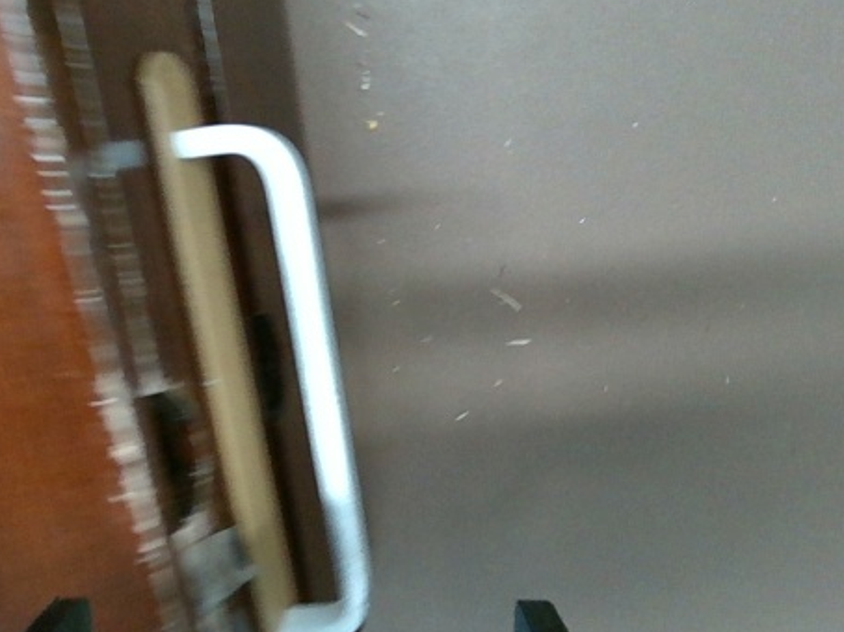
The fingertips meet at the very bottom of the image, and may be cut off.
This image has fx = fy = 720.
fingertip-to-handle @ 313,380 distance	70mm.
